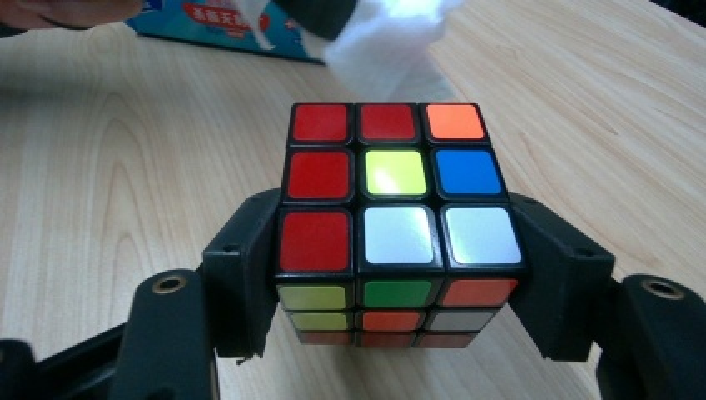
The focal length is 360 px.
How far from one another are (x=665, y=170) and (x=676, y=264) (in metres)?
0.07

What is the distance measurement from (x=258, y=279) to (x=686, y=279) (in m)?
0.20

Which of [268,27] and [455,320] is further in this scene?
[268,27]

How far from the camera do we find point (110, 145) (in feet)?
0.67

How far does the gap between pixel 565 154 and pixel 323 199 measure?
0.629 ft

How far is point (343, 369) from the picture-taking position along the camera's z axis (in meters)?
0.14

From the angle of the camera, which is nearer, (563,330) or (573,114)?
(563,330)

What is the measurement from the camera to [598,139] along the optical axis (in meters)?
0.22

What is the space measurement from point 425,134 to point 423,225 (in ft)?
0.09

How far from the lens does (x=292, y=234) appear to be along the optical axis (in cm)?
7.3

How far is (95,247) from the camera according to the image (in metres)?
0.17

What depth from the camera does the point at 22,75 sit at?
0.24 meters

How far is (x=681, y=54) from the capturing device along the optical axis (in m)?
0.29

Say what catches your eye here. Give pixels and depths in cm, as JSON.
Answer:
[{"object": "cube", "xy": [397, 225], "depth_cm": 7.4}]

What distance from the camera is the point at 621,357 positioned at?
0.06 meters

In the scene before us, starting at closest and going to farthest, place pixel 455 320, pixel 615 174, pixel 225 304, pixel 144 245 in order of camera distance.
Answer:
pixel 225 304 < pixel 455 320 < pixel 144 245 < pixel 615 174

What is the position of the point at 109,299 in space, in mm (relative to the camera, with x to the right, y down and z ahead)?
(-102, 41, 150)

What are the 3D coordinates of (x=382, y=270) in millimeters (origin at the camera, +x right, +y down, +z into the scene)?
(6, 13, 69)
